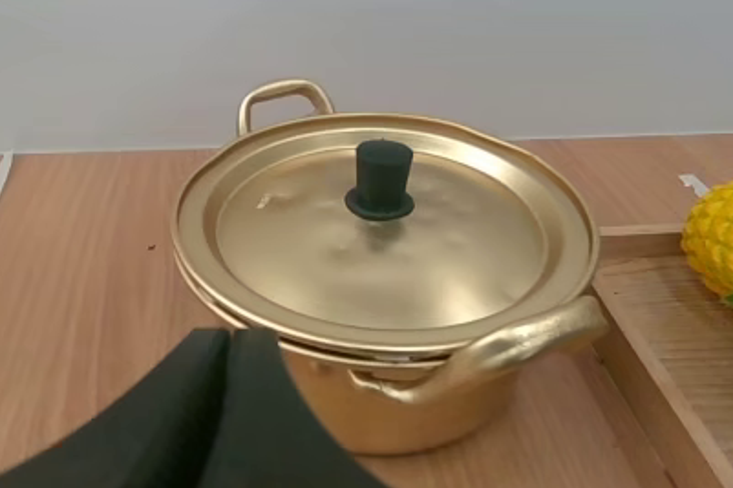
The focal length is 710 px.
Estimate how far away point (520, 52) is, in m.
0.479
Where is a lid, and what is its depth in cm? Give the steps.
Position in the image: (371, 234)
Endpoints: (190, 181), (581, 290)
Apparent size = sqrt((581 - 190)**2 + (290 - 181)**2) = 406 px
Physical size ~ 16.4 cm
Distance from the camera = focal length * physical size / apparent size = 710 * 16.4 / 406 = 28.7 cm
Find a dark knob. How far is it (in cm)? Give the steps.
Position in the image: (379, 198)
Endpoints: (380, 139), (380, 220)
Apparent size = 220 - 139 = 81 px
Physical size ~ 3.2 cm
Distance from the camera = focal length * physical size / apparent size = 710 * 3.2 / 81 = 28.0 cm
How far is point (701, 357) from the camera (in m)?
0.311
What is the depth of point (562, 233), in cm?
28.0
